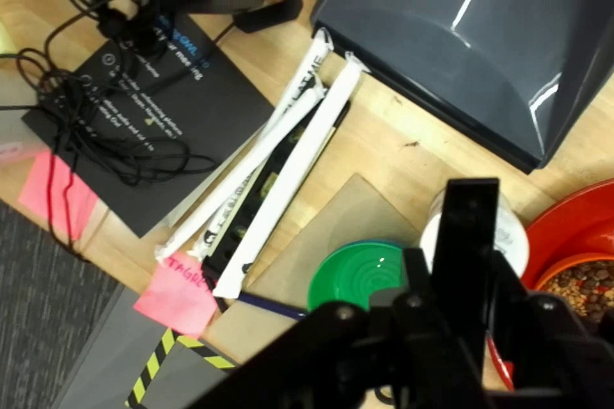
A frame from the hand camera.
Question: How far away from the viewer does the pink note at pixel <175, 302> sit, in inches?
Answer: approx. 19.2 in

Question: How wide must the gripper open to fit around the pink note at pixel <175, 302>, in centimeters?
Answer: approx. 7.5 cm

